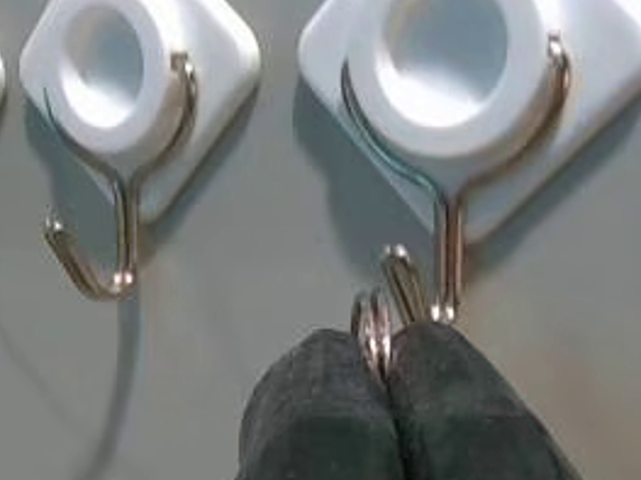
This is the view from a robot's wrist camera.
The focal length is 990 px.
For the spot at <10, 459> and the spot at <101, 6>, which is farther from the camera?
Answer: The spot at <10, 459>.
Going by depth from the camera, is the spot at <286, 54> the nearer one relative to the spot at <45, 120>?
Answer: yes
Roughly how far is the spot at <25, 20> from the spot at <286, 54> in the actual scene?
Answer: Roughly 6.2 centimeters in a straight line.
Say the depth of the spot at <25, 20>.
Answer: Looks like 19.4 centimeters.
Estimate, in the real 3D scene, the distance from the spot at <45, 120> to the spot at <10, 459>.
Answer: About 7.1 centimeters.
